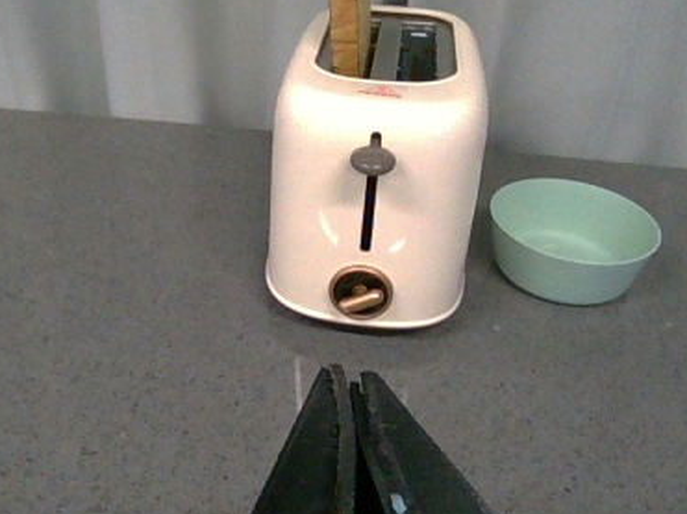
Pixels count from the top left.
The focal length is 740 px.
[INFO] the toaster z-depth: 38.5 cm
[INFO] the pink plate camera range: not in this picture
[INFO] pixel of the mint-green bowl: <574, 239>
